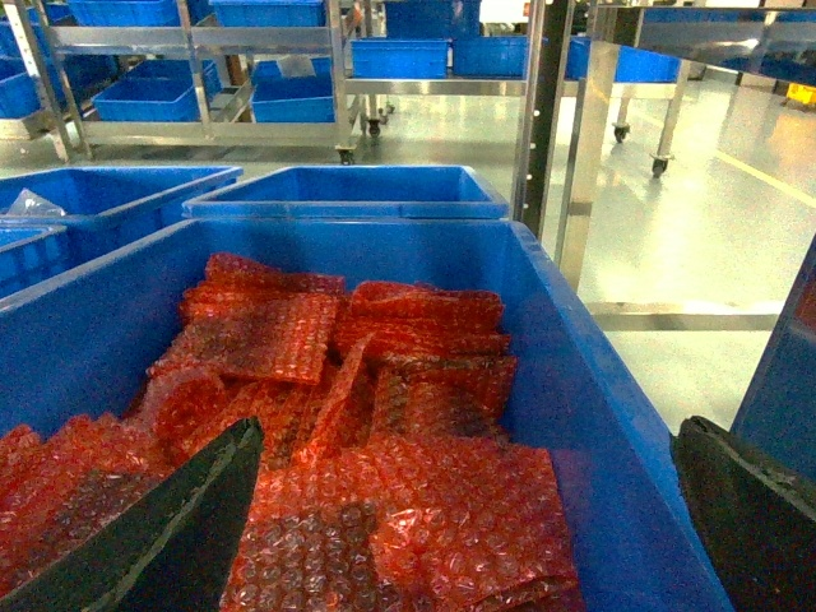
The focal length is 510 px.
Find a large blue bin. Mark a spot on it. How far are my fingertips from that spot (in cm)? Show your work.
Where the fingertips would meet: pixel (461, 432), depth ≈ 10.1 cm
Large blue bin: pixel (333, 191), depth ≈ 95.9 cm
Ahead = object depth - fingertip depth = 95.9 - 10.1 = 85.8 cm
Right of the fingertips ≈ -16.4 cm
Down from the fingertips ≈ -25.7 cm
Distance = √(ahead² + right² + down²) = √(85.8² + (-16.4)² + (-25.7)²) = 91.1 cm
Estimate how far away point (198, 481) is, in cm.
7.7
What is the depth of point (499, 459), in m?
0.277
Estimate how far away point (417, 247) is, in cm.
52.8
